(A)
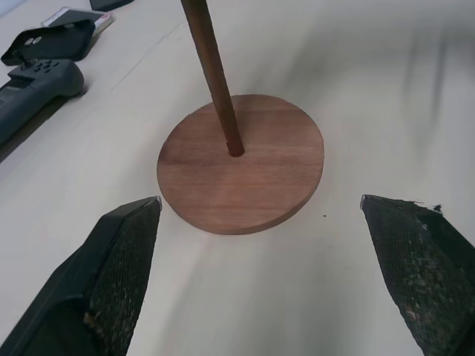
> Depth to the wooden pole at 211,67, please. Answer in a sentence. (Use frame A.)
It's 6.5 in away.
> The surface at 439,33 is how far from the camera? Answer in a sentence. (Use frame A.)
I'd say 11.5 in.
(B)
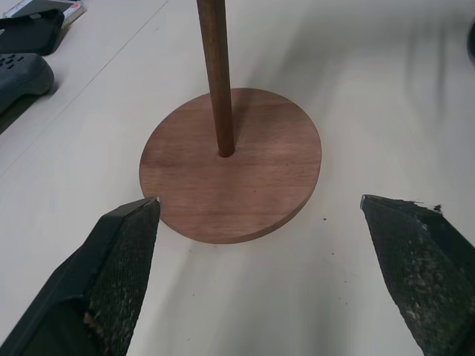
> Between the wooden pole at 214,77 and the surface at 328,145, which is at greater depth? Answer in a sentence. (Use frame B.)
The surface at 328,145 is the farther one.
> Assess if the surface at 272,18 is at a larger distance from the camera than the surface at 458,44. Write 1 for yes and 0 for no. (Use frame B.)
1
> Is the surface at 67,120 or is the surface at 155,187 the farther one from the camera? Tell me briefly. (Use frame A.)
The surface at 67,120, I'd say.
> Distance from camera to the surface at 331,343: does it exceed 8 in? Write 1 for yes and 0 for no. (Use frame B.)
0
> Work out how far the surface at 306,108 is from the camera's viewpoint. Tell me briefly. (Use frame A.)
Somewhere near 10.5 in.
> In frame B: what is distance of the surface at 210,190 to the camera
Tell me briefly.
Maybe 8.1 in.
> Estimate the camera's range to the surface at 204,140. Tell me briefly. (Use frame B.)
Around 9.1 in.
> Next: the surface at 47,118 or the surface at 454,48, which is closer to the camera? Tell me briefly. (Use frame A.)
Going with the surface at 454,48.
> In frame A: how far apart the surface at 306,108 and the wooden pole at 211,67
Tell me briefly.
About 5.0 in.
